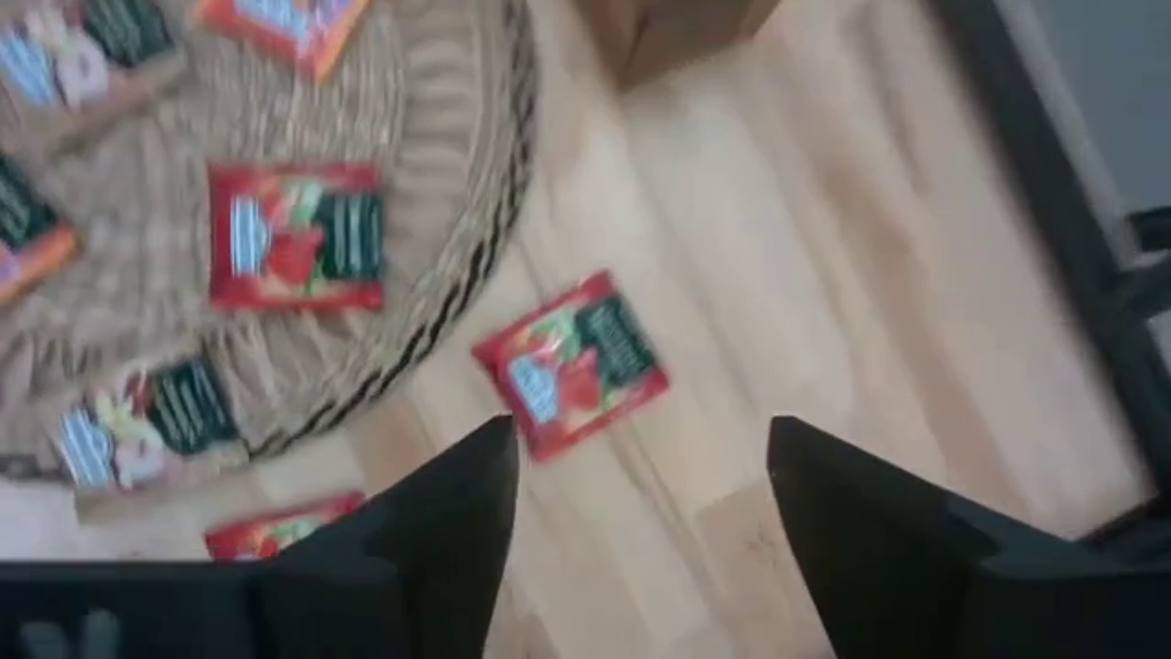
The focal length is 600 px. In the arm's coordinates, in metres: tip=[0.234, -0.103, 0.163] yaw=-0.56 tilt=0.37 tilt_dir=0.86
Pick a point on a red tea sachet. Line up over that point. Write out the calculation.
Red tea sachet: pixel (571, 365)
Where the gripper would land: (589, 373)
Gap right in the image ≈ -0.008 m
Gap up in the image ≈ 0.004 m
Image right, in the arm's axes = (cos(yaw), sin(yaw)) = (cos(-0.56), sin(-0.56)) = (0.847, -0.531)
Image up, in the arm's axes = (-sin(yaw), cos(yaw)) = (0.531, 0.847)
Move = gap right · image right + gap up · image up = -0.008 · (0.847, -0.531) + 0.004 · (0.531, 0.847) = (-0.005, 0.008) m
New position = tip + move = (0.234, -0.103) + (-0.005, 0.008) = (0.229, -0.095) m
Length of the move = √((-0.005)² + 0.008²) = 0.009 m
Lined up before the move (within 0.02 m)? 0.009 < 0.02, so yes
